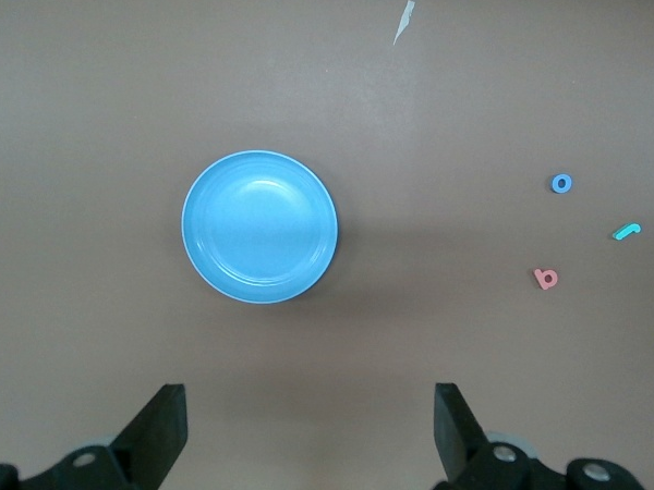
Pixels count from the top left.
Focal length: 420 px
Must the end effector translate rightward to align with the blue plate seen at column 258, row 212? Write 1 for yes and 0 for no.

0

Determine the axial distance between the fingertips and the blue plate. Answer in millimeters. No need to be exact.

388 millimetres.

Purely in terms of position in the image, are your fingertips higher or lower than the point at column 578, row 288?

Lower.

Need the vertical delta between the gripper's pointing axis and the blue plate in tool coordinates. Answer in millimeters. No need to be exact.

Up 55 millimetres.

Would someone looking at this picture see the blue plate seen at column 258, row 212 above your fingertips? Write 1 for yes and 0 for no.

1.

